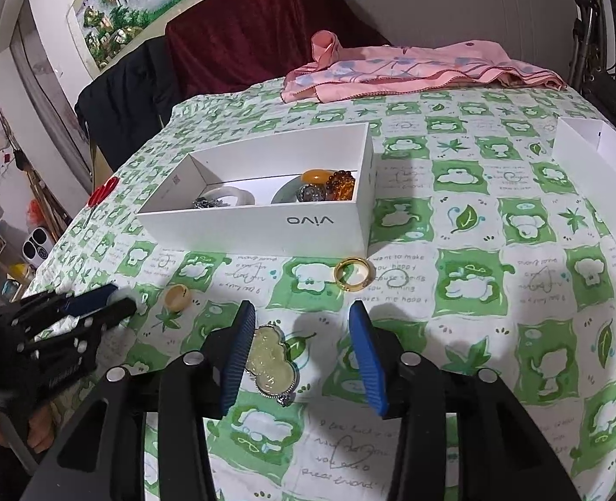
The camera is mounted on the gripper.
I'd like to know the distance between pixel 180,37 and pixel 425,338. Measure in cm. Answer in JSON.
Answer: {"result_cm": 81.7}
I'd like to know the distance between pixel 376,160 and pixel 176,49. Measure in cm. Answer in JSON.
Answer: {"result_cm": 69.3}
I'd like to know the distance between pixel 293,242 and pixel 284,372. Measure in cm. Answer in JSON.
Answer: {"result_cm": 7.7}
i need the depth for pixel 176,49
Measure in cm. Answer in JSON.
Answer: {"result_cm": 51.0}
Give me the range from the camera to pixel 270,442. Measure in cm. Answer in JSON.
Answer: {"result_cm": 10.2}
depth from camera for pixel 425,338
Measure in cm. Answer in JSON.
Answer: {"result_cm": 11.7}
